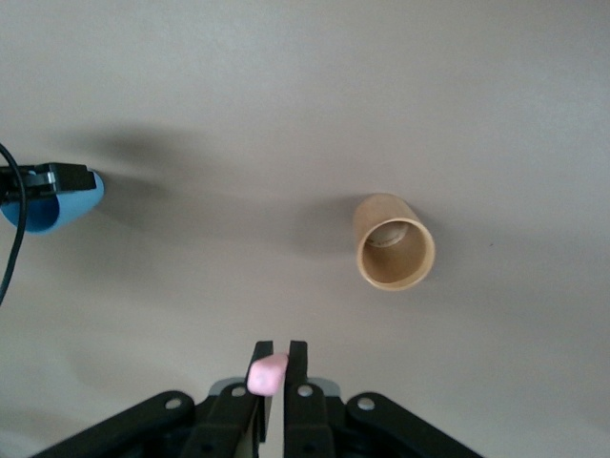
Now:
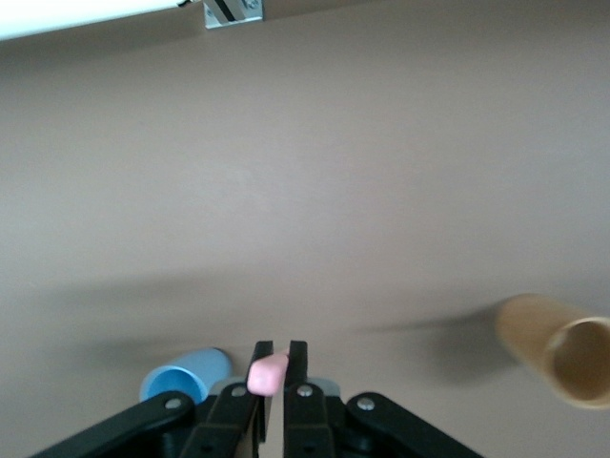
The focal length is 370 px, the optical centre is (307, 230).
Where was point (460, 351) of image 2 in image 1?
[318, 228]
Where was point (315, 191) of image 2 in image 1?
[218, 33]
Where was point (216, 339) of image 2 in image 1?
[95, 162]
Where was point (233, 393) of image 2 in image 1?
on the gripper
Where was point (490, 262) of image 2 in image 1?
[367, 156]
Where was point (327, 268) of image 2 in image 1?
[215, 120]
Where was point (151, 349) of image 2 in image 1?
[25, 156]
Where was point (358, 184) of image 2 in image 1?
[265, 39]
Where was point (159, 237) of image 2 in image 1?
[40, 34]
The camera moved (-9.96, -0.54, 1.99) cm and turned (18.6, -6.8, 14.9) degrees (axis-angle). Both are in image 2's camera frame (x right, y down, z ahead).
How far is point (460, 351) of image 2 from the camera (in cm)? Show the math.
Same point in image 1: (318, 228)
Lens distortion: small
Corrected for the turn = (318, 228) rotated by (-18.6, 6.8, -14.9) degrees = (379, 343)
Parallax in x = 379 - 460 = -81 px
Pixels from centre = 379 - 307 = 72 px
Depth = (focal length · move right - pixels from centre · move ahead) / parallax = (370 · (-9.96) - 72 · 1.99) / (-81) = (-3685.2 - 143.28) / (-81) = -3828.48 / (-81) = 47.3 cm
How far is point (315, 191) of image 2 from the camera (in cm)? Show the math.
Same point in image 1: (218, 33)
Lens distortion: small
Corrected for the turn = (218, 33) rotated by (-18.6, 6.8, -14.9) degrees = (242, 190)
Parallax in x = 242 - 315 = -73 px
Pixels from centre = 242 - 307 = -65 px
Depth = (focal length · move right - pixels from centre · move ahead) / parallax = (370 · (-9.96) - (-65) · 1.99) / (-73) = (-3685.2 - (-129.35)) / (-73) = -3555.85 / (-73) = 48.7 cm
